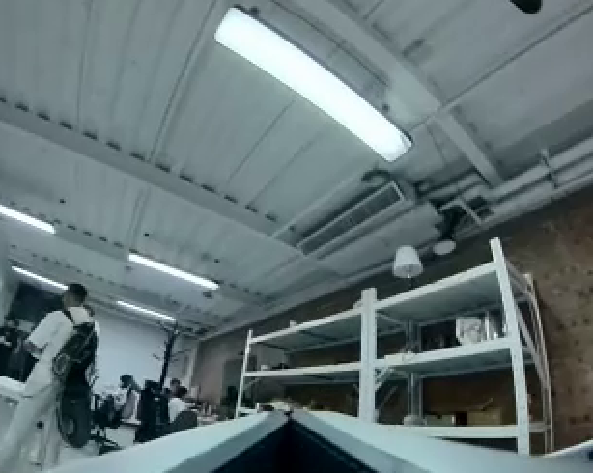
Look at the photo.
Q: Please tell me the depth of the surface at [209, 41] as seen from the camera. Use metres.
A: 1.61 m
Q: From the viewpoint of this shot, is the surface at [215, 234] under 2 m away?
A: no
Q: In this picture, how far from the camera is the surface at [310, 165]? Use metres.
A: 2.38 m
Q: When you look at this photo, can you tell me which of the two, the surface at [114, 373] or the surface at [321, 99], is positioned farther away from the camera that took it?
A: the surface at [114, 373]
Q: Looking at this photo, what's the depth of the surface at [250, 197]? Use metres.
A: 2.80 m
Q: How far is the surface at [14, 304] from me, looking through this camera? Use metres.
A: 3.94 m
